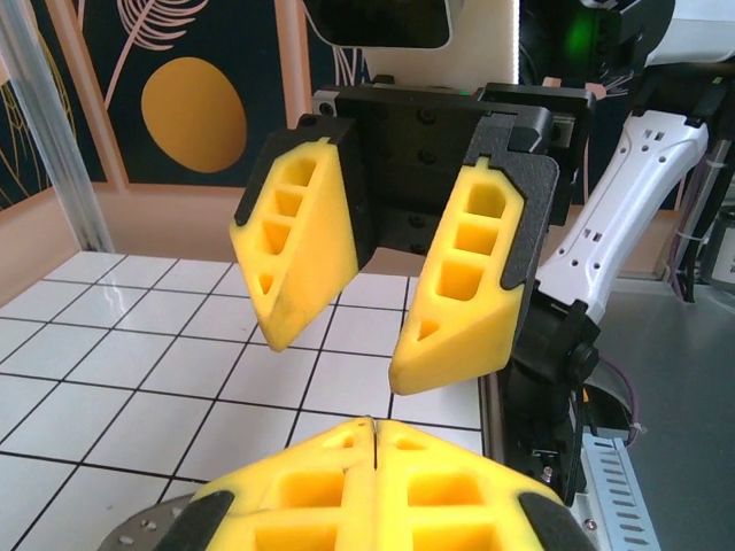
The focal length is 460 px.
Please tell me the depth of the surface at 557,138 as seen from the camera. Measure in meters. Roughly 0.143 m.
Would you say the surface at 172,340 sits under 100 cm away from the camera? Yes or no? yes
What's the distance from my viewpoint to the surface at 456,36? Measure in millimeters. Somewhere near 138 mm.
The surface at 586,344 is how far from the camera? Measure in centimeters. It's 40.3 cm away.
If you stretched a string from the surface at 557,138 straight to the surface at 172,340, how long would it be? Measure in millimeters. Roughly 581 mm in a straight line.
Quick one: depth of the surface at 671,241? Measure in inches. I'd say 26.8 in.
